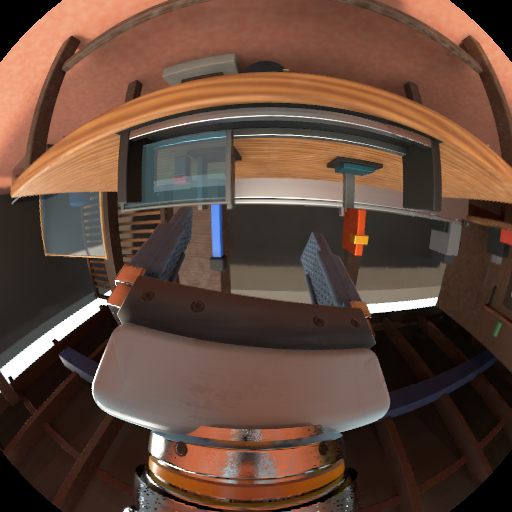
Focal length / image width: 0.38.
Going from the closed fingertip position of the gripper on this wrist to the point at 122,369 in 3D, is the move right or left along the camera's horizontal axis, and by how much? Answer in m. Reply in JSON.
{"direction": "left", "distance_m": 0.030}

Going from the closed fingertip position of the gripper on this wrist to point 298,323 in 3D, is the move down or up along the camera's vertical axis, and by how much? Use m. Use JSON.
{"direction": "down", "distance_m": 0.041}

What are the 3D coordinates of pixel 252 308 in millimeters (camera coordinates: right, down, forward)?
(-1, 18, 65)

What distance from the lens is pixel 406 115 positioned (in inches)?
6.75

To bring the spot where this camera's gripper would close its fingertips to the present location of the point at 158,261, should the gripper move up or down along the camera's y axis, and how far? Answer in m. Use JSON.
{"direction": "down", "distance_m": 0.020}

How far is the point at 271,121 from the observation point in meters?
0.27

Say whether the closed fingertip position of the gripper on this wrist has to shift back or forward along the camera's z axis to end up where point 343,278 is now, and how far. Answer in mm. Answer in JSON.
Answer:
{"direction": "back", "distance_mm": 45}

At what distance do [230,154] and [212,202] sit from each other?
3.24 inches

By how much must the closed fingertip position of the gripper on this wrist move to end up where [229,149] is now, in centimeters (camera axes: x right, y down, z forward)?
(-3.7, -15.0, 11.8)

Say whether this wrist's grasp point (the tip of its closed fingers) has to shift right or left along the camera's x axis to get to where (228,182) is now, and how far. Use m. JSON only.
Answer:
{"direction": "left", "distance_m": 0.039}

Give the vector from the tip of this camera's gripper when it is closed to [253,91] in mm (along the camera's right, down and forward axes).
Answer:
(1, -199, 37)

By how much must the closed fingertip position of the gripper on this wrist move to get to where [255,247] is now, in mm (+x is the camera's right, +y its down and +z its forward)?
(-9, -200, 4784)

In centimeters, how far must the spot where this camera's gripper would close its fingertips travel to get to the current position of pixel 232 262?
498.1

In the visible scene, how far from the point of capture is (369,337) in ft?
0.21

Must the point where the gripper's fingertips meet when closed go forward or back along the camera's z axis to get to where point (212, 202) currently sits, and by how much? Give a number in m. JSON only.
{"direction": "forward", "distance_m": 0.142}

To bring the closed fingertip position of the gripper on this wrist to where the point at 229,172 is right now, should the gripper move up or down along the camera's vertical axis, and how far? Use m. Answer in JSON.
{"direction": "up", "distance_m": 0.113}

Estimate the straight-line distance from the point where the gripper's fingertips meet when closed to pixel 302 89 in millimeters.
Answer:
215

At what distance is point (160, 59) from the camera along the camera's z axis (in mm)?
586

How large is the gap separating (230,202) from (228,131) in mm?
119
